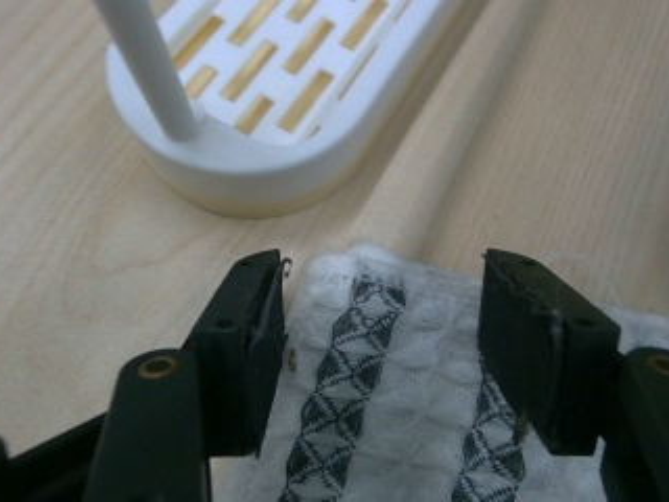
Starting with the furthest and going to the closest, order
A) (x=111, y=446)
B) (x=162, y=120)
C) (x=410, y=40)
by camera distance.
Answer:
1. (x=410, y=40)
2. (x=162, y=120)
3. (x=111, y=446)

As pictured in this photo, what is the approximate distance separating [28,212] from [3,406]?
49 millimetres

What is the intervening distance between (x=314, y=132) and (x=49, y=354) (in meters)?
0.084

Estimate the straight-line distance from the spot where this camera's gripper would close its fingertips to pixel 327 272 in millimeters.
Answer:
15

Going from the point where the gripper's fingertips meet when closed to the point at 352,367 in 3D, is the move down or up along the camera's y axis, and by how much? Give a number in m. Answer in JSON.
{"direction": "down", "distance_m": 0.020}

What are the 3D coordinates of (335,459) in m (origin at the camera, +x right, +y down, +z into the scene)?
(0.000, 0.046, 0.099)

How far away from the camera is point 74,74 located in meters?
0.137

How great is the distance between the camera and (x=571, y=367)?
0.065m

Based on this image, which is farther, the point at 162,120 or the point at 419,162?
the point at 419,162

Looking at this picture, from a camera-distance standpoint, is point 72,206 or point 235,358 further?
point 72,206

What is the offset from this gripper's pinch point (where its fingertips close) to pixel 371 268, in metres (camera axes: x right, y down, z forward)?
(-0.004, -0.003, 0.002)

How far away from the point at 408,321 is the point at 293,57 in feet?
0.256

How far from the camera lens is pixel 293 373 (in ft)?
0.352

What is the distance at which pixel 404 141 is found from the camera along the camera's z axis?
0.427 feet

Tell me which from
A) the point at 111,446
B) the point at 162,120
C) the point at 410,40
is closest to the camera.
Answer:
the point at 111,446

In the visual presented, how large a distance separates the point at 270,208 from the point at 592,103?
0.102 metres

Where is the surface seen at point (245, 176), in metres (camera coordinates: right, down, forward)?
(-0.020, -0.017, 0.102)

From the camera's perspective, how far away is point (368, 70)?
0.108 meters

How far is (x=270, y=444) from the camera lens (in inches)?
4.03

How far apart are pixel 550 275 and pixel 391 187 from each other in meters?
0.055

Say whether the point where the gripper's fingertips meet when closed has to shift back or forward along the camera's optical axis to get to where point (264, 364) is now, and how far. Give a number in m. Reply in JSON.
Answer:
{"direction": "back", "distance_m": 0.035}

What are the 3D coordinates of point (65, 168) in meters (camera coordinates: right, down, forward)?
(-0.074, -0.023, 0.127)

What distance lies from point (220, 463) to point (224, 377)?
0.044 meters

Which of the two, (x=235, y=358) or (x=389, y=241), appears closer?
(x=235, y=358)

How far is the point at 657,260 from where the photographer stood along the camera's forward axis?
0.119 metres

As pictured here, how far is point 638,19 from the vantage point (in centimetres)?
14.4

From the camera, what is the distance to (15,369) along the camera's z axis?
11.0cm
